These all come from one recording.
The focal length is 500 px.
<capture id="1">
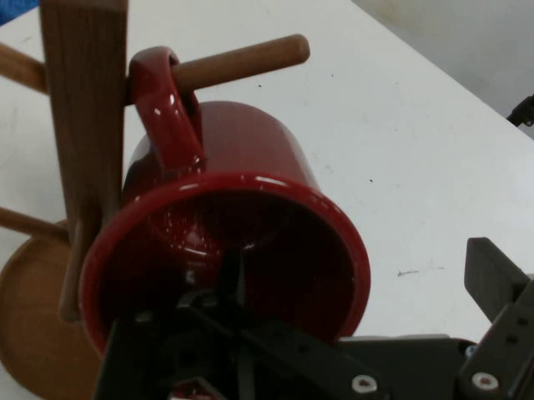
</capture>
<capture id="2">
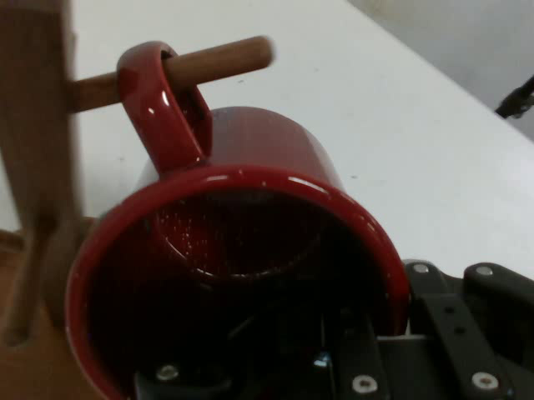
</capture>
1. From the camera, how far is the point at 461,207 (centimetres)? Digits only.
49.8
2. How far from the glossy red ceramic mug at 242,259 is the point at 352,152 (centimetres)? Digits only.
30.1
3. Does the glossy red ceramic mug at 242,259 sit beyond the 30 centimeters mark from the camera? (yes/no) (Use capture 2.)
no
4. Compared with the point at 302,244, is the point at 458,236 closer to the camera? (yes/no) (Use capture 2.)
no
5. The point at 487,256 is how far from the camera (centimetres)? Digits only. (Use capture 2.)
48.1
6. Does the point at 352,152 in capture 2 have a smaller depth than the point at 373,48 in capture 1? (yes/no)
yes
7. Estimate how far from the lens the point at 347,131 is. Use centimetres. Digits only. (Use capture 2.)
50.4
